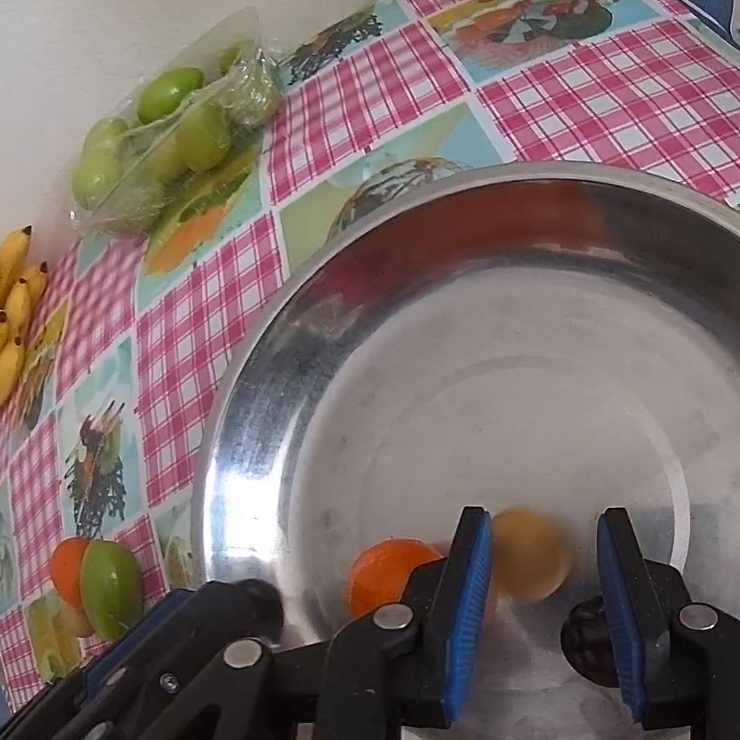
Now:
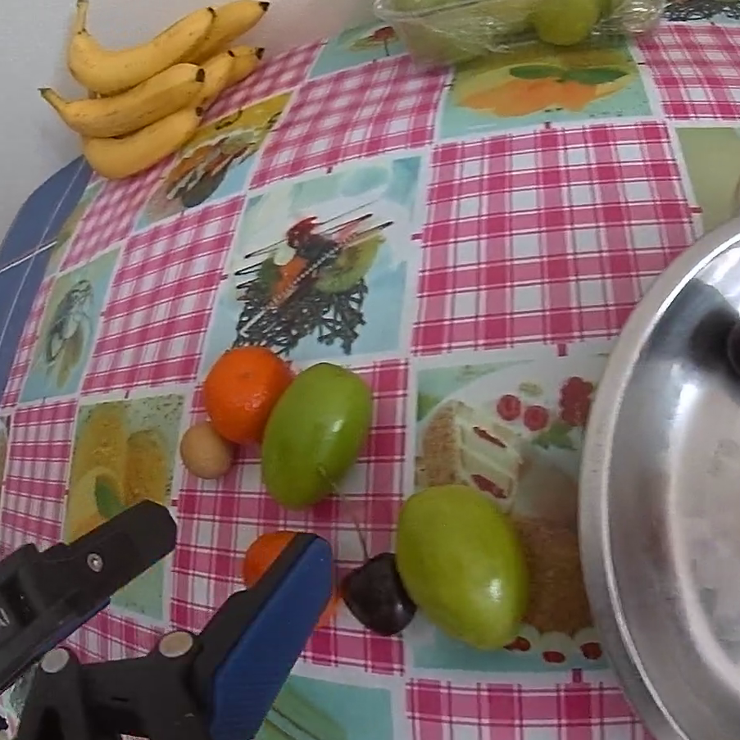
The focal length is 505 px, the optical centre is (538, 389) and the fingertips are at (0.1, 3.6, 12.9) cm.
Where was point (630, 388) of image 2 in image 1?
[216, 505]
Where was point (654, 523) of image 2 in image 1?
[281, 602]
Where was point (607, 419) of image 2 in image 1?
[202, 538]
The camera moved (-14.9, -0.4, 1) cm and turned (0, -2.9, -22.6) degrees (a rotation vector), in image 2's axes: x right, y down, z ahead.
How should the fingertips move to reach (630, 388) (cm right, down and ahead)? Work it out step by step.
In image 1: (216, 505)
Lens distortion: too large to triangulate
Estimated depth: about 15.2 cm
Right of the camera = (x - centre x) * depth / focal length = (630 - 538) * 15.2 / 505 = 2.8 cm
Down from the camera = (y - centre y) * depth / focal length = (388 - 389) * 15.2 / 505 = 0.0 cm
From the fingertips = (right, down, depth) - fingertips = (2.8, 0.0, 15.2) - (0.1, 3.6, 12.9) = (2.7, -3.6, 2.3) cm
Would closing now pinch that exact spot? no
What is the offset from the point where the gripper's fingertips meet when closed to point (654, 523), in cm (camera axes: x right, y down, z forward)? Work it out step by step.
In image 1: (281, 602)
Lens distortion: too large to triangulate
Estimated depth: about 15.6 cm
Right of the camera: about 3.7 cm
Down from the camera: about 4.3 cm
From the fingertips = (right, down, depth) - fingertips = (3.7, 4.3, 15.6) - (0.1, 3.6, 12.9) = (3.6, 0.7, 2.7) cm
Would closing now pinch that exact spot? no
